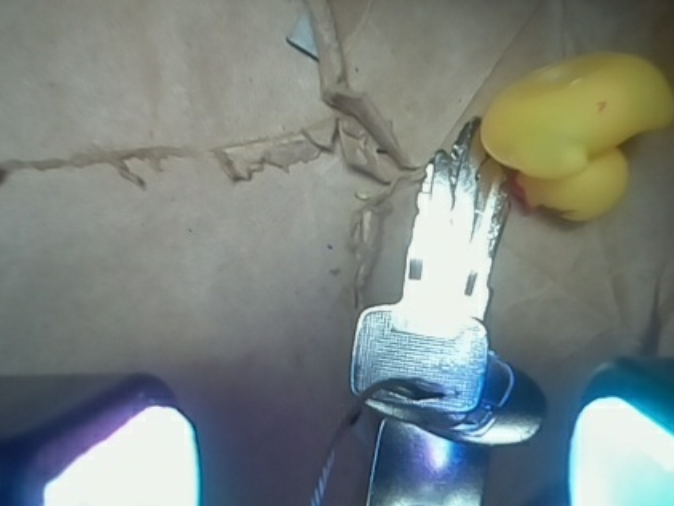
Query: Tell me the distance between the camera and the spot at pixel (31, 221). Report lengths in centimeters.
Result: 9.6
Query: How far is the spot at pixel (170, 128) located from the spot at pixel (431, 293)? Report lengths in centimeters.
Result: 6.0
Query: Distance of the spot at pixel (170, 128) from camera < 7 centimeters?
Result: no
